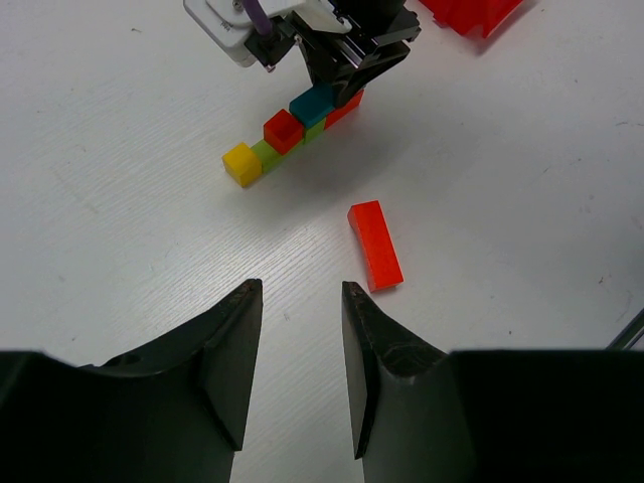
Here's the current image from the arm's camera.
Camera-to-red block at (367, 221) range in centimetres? 34.3 cm.
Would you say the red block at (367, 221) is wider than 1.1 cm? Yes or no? Yes.
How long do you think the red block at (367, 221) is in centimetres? 7.5 cm.
